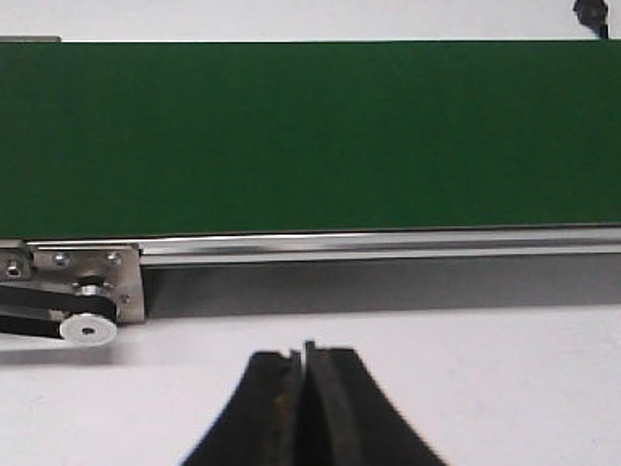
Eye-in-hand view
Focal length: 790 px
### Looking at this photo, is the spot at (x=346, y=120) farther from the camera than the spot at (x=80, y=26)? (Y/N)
N

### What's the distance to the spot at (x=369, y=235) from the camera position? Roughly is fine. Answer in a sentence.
I'd say 0.39 m.

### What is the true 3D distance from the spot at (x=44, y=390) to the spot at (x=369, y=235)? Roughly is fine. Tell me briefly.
roughly 0.18 m

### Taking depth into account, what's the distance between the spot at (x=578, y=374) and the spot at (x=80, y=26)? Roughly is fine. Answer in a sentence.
It comes to 0.42 m.

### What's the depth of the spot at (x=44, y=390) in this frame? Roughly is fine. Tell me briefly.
Depth: 0.40 m.

